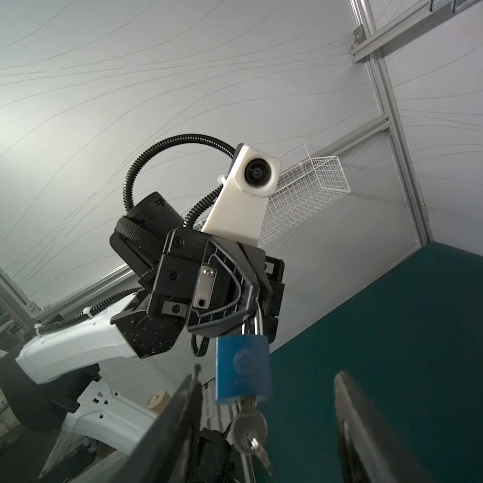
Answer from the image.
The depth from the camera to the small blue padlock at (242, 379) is 4 in.
